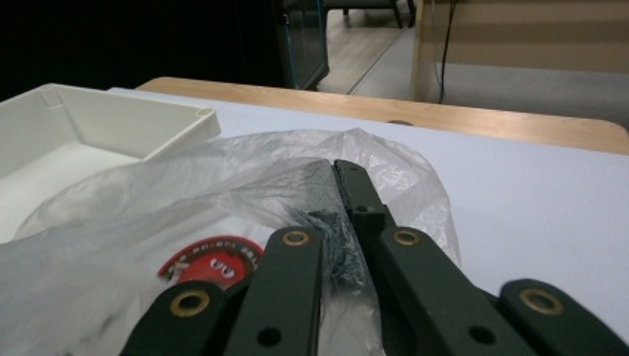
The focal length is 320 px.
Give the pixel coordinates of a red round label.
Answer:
[211,260]

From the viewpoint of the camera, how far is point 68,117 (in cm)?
43.7

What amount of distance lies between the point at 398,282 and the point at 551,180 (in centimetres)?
31.0

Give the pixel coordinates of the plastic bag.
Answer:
[149, 215]

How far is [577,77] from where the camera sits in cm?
185.7

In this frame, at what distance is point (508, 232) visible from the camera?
257 mm

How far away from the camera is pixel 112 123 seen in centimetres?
39.9

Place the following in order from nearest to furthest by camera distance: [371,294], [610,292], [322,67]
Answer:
[371,294] < [610,292] < [322,67]

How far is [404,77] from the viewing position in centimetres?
211.9

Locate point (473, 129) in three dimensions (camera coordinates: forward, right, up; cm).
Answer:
(40.9, 20.4, 6.1)

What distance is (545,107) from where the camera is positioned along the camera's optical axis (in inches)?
65.14

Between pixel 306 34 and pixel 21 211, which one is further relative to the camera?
pixel 306 34

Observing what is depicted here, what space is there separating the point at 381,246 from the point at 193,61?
4.773 ft

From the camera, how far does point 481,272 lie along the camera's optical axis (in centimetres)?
23.1

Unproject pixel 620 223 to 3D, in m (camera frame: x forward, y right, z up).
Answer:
(0.251, 0.240, -0.036)

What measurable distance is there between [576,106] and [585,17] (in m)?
0.65

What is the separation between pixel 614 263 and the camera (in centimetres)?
22.5

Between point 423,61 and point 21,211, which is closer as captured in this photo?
point 21,211

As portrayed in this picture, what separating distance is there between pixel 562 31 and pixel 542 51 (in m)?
0.08
